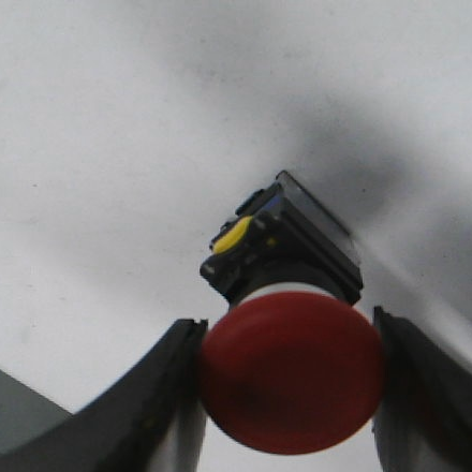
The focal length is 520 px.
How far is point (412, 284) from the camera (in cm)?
18.4
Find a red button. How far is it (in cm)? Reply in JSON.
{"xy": [291, 364], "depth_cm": 10.4}
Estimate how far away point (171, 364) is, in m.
0.097
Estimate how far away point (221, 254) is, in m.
0.137
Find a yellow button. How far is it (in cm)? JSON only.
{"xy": [231, 238], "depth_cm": 13.7}
